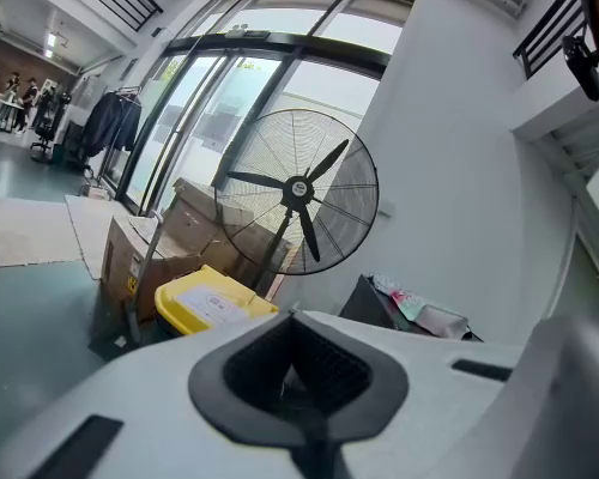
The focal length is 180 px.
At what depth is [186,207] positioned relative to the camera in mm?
1072

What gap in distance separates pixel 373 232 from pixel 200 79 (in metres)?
2.60

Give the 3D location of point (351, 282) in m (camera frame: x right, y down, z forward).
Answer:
(0.321, 0.265, 1.088)

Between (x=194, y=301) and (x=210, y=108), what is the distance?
6.788ft

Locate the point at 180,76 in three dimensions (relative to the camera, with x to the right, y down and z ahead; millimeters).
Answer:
(-1641, -2249, 1625)

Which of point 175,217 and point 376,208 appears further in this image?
point 175,217

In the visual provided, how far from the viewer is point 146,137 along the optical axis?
174.3cm

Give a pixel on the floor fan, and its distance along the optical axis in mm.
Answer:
(298, 192), 743 mm

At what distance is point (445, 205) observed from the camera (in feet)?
3.17

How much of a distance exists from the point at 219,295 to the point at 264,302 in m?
0.21

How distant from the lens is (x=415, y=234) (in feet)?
3.33

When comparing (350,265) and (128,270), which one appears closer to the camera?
(128,270)

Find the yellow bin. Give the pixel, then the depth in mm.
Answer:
(209, 303), 547 mm

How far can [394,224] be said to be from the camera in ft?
3.40

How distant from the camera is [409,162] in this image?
994mm

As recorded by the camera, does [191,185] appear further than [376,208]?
Yes

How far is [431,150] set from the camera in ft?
3.14

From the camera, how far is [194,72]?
1607mm

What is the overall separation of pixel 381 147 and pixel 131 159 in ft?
9.64
